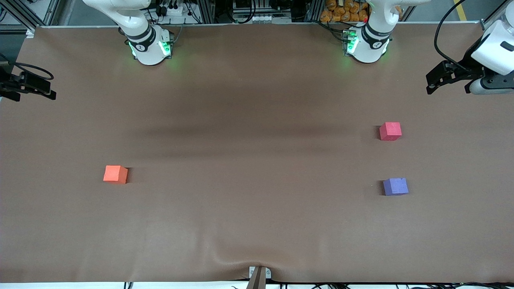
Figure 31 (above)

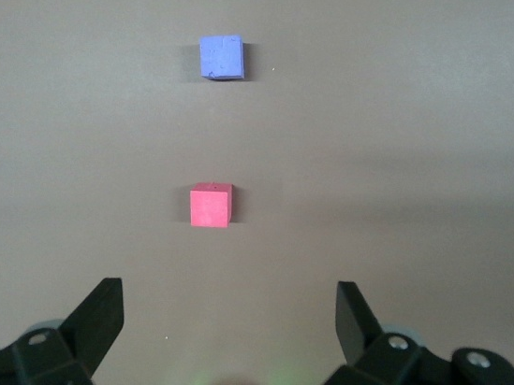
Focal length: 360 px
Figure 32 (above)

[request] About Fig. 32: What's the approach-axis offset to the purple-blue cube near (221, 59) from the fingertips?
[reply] 39.9 cm
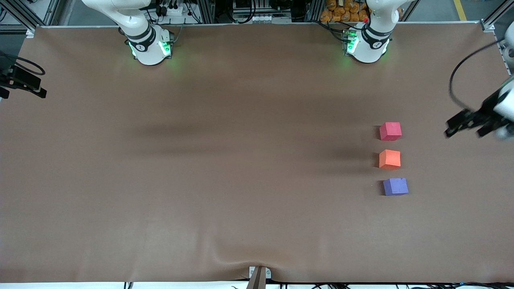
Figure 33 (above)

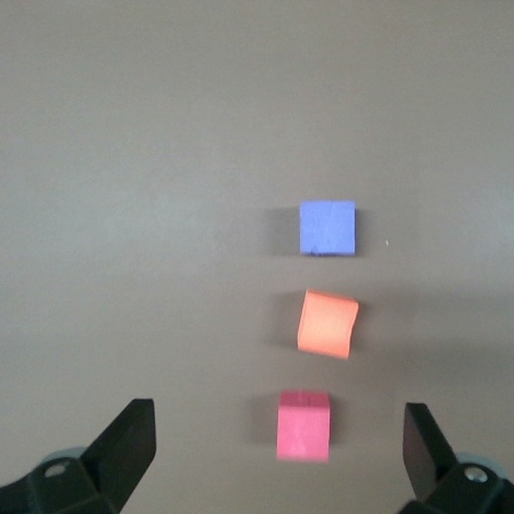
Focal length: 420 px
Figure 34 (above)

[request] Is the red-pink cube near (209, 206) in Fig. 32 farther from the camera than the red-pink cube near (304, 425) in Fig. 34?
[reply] Yes
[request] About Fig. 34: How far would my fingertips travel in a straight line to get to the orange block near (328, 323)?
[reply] 33.3 cm
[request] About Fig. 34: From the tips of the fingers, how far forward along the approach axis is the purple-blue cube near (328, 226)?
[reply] 32.4 cm
